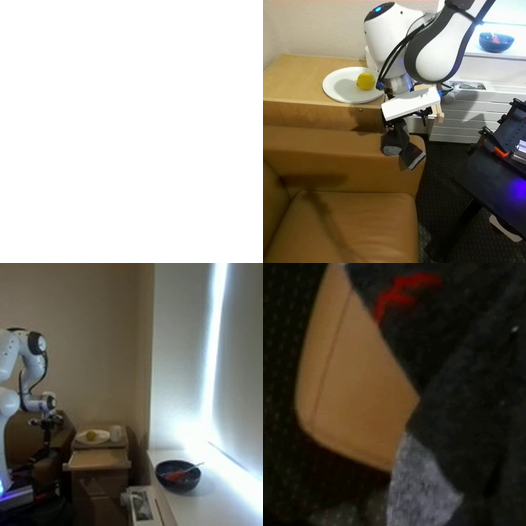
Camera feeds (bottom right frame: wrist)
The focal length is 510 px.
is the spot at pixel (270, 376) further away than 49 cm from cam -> yes
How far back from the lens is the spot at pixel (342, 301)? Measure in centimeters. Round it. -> 23 cm
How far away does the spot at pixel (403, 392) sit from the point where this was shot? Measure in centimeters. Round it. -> 23 cm
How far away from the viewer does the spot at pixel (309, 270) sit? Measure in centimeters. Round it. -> 93 cm
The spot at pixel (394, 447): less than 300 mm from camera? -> yes
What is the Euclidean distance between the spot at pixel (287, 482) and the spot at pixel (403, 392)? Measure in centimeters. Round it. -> 91 cm
